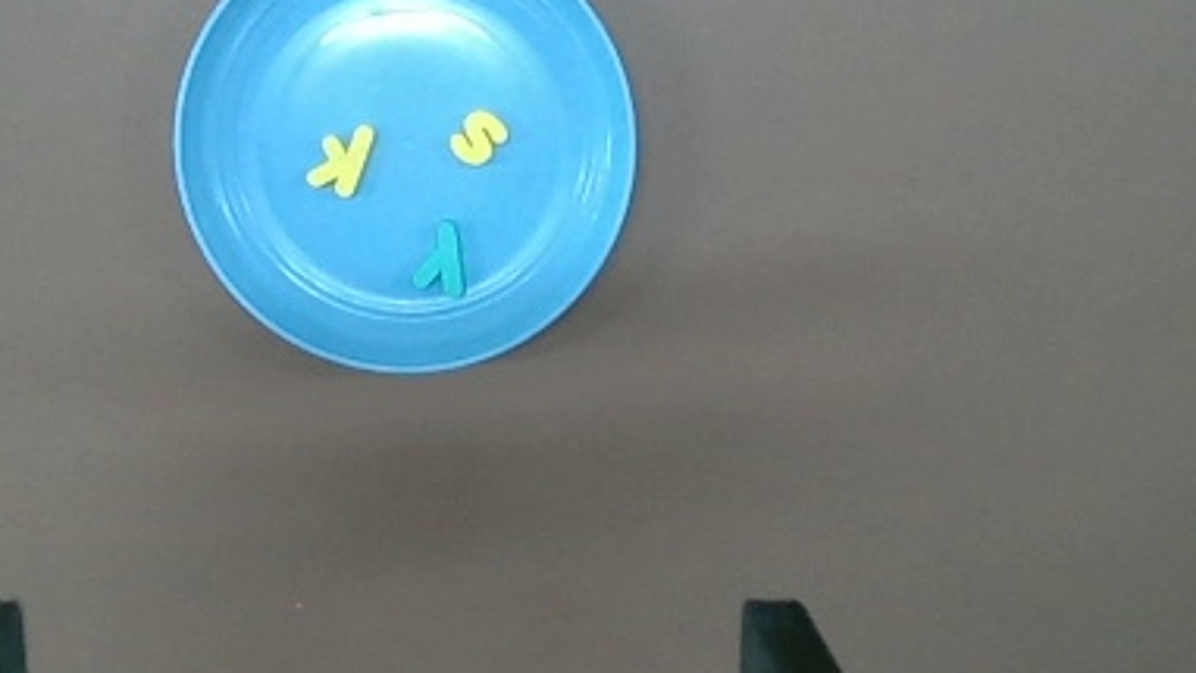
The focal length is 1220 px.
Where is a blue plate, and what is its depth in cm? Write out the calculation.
Pixel: (267, 251)
Edges: (173, 143), (637, 143)
Size in the image = 637 − 173 = 464 px
Real size ≈ 19.8 cm
Distance = focal length × real size ÷ size in the image = 1220 × 19.8 ÷ 464 = 52.1 cm
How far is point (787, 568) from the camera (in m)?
0.558
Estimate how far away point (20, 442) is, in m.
0.559
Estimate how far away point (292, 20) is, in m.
0.527
